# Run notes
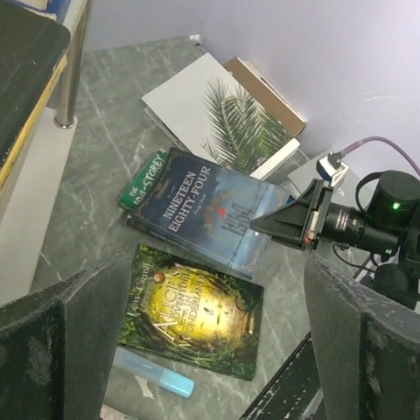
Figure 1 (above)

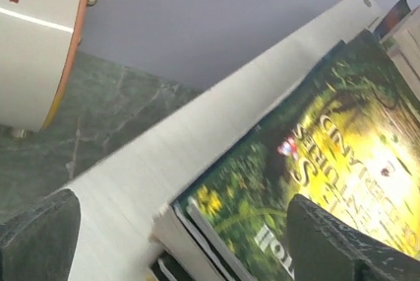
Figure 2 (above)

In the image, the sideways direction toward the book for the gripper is right.
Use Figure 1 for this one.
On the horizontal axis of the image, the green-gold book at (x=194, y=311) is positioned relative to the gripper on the left.
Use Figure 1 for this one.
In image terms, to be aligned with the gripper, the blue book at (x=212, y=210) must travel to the right.
